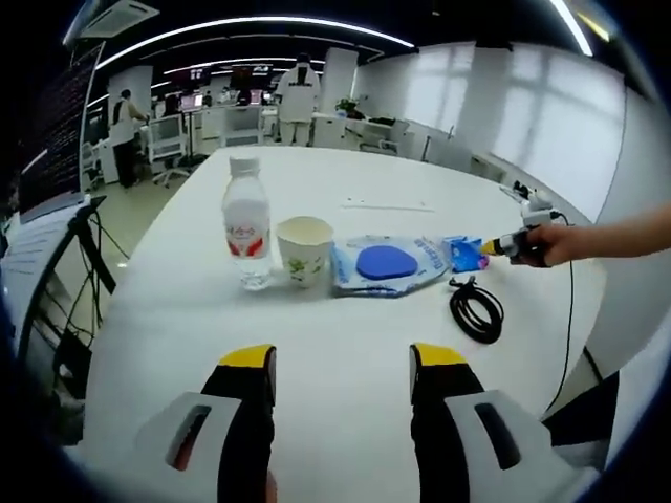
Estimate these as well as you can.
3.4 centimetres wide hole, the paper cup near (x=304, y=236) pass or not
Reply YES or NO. NO
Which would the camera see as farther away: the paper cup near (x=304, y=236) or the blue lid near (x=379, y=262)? the blue lid
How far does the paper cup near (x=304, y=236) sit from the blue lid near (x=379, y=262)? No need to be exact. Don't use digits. fourteen centimetres
